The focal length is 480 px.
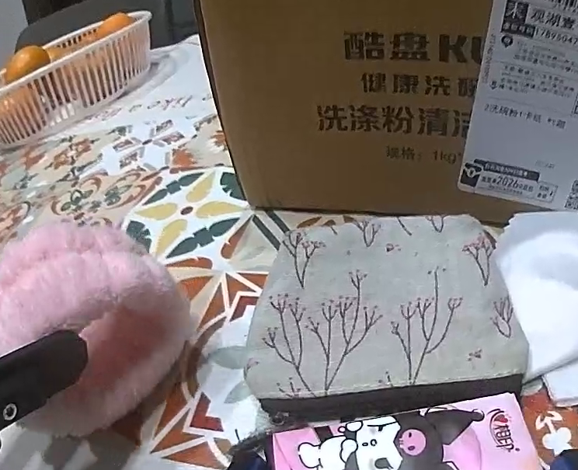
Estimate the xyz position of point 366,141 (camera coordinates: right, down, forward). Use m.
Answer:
(0.033, -0.042, 0.210)

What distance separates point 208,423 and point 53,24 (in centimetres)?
85.2

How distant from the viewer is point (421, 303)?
0.167m

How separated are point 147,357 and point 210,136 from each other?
219 mm

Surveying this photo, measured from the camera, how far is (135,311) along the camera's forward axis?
0.169 metres

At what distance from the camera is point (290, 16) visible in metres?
0.183

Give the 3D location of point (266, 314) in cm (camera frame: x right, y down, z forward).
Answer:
(-0.9, 2.9, 17.6)

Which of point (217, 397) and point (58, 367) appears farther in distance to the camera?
point (217, 397)

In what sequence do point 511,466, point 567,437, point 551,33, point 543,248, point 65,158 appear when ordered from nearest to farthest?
point 511,466 → point 567,437 → point 551,33 → point 543,248 → point 65,158

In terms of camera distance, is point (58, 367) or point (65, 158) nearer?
point (58, 367)

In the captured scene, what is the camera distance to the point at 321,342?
16.6 cm

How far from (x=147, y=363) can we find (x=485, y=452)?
0.127 meters

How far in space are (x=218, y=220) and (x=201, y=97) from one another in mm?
219

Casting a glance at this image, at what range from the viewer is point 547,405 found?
5.44 inches

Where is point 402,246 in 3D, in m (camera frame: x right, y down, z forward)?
(0.044, 0.004, 0.182)

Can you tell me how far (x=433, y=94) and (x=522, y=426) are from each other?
134 millimetres

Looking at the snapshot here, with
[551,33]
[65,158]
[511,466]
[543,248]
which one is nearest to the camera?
[511,466]

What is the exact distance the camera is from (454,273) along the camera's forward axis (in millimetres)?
169

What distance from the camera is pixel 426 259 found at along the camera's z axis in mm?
176

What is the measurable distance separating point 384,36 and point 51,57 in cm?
54.3

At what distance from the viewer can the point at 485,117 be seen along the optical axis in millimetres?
183

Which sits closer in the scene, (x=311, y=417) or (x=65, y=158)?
(x=311, y=417)

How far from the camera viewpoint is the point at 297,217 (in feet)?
0.821
